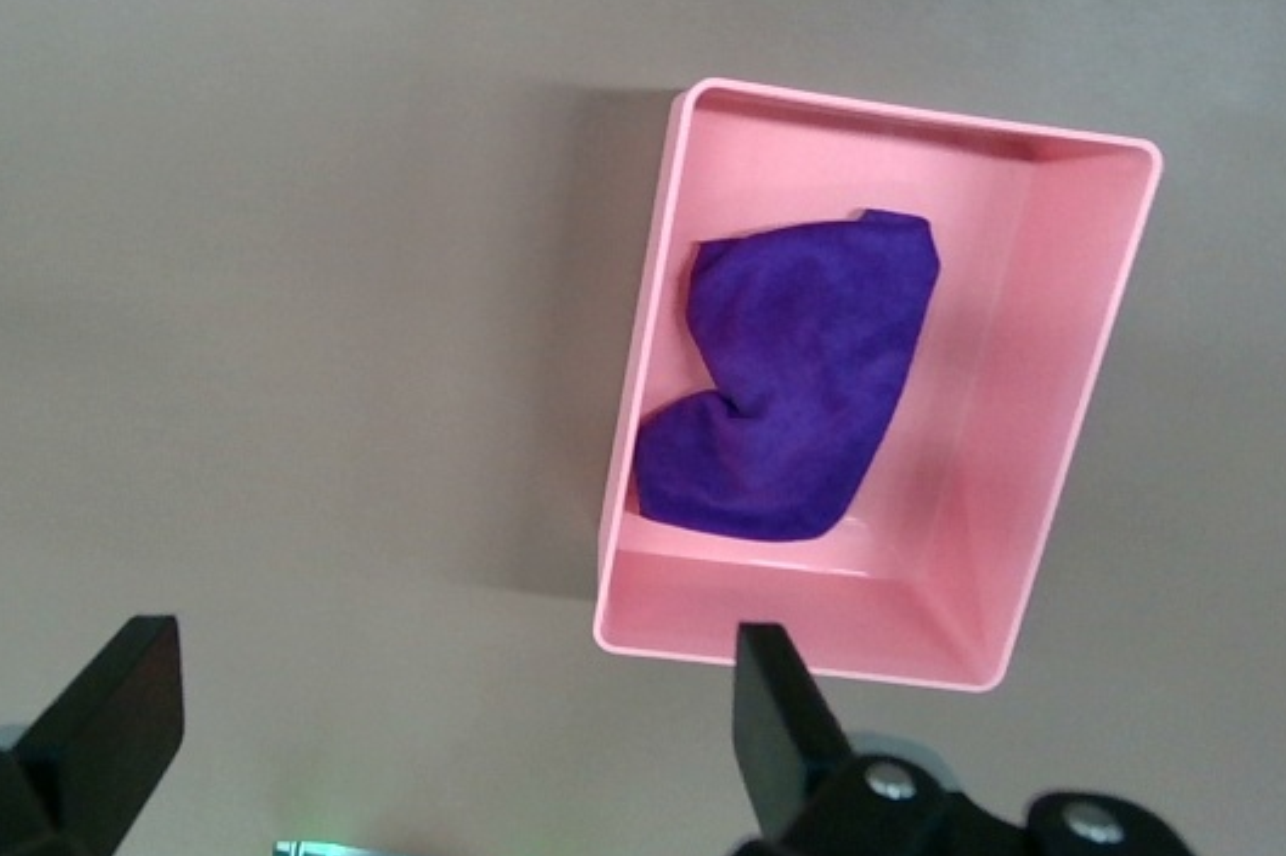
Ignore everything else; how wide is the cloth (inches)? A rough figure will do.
5 inches

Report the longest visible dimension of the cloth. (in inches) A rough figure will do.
8 inches

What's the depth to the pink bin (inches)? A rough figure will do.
20 inches

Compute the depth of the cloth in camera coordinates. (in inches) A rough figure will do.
22 inches

